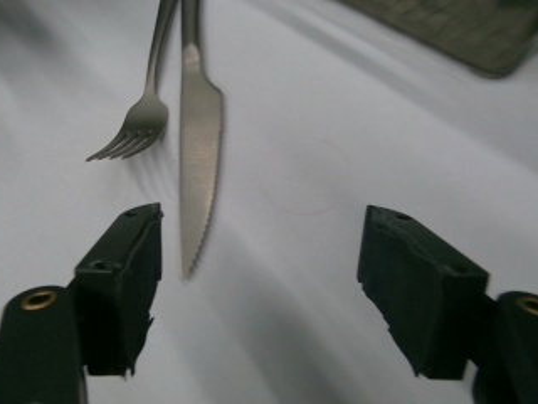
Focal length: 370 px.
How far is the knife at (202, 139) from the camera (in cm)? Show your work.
Real size: about 1.9 cm
Opposite edges: (180, 139), (219, 139)
Apparent size = 219 - 180 = 39 px
Depth = focal length * real size / apparent size = 370 * 1.9 / 39 = 18.0 cm
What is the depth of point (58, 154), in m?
0.187
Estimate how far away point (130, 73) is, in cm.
20.7
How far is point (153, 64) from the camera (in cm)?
20.6
